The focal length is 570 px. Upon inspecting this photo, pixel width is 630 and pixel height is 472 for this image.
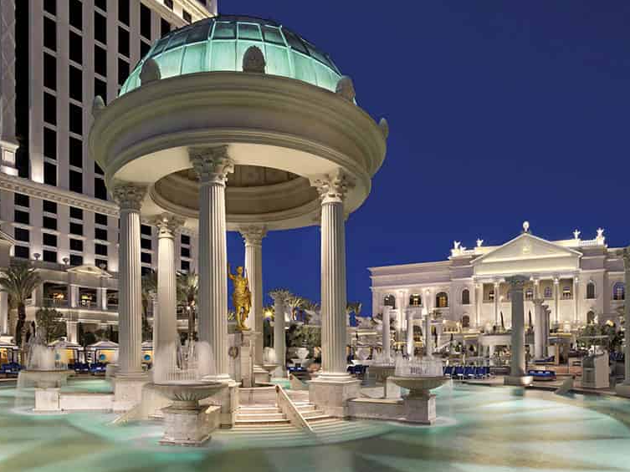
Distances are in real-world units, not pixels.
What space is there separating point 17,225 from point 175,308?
179ft

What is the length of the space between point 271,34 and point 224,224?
20.2 feet

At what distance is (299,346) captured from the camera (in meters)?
48.5

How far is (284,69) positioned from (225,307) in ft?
22.6

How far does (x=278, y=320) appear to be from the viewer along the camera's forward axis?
2652 centimetres

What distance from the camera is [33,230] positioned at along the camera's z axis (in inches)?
2591

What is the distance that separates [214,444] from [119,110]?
8.99m

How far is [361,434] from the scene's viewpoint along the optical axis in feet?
41.6

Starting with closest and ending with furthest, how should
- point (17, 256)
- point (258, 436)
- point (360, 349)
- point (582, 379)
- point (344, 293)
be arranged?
point (258, 436)
point (344, 293)
point (582, 379)
point (360, 349)
point (17, 256)

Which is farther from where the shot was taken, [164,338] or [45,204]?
[45,204]

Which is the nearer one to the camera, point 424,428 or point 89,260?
point 424,428

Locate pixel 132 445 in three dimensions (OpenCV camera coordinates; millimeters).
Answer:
(-3642, 4190, 10958)

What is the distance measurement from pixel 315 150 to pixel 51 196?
62.8 metres

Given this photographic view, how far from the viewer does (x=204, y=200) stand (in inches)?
552

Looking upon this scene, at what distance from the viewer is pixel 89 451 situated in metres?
10.3

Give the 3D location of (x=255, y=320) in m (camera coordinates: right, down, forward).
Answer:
(-2.10, 2.97, 19.76)

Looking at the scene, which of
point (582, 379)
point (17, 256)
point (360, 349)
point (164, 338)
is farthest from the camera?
point (17, 256)

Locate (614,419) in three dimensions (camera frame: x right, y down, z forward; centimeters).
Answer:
(782, 484, 1523)

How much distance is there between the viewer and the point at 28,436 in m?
12.0

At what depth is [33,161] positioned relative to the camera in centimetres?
6814

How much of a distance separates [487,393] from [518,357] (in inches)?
169

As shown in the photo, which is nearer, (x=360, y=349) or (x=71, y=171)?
(x=360, y=349)

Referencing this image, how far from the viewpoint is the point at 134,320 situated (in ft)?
54.8
